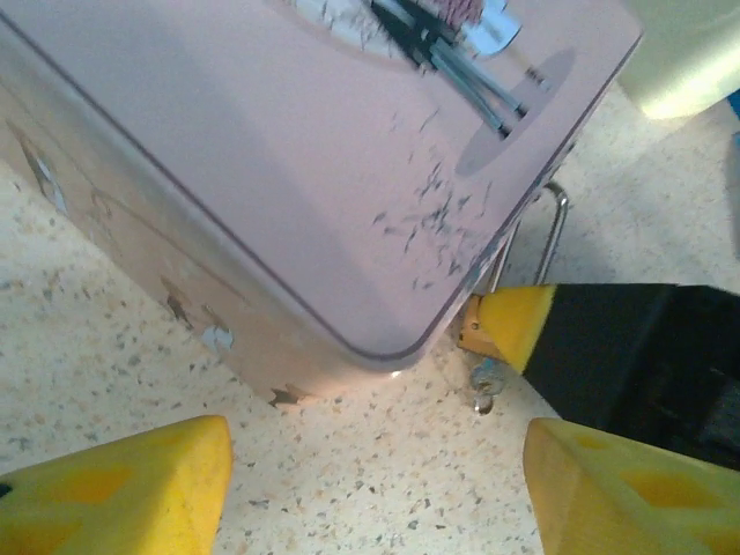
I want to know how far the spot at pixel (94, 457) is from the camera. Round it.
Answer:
The depth is 7 cm.
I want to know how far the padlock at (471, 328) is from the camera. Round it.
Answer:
The depth is 20 cm.
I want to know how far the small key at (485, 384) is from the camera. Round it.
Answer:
The depth is 21 cm.
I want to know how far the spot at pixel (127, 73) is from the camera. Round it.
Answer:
The depth is 10 cm.
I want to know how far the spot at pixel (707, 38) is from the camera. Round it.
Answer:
The depth is 32 cm.
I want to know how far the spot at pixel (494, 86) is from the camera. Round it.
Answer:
The depth is 15 cm.
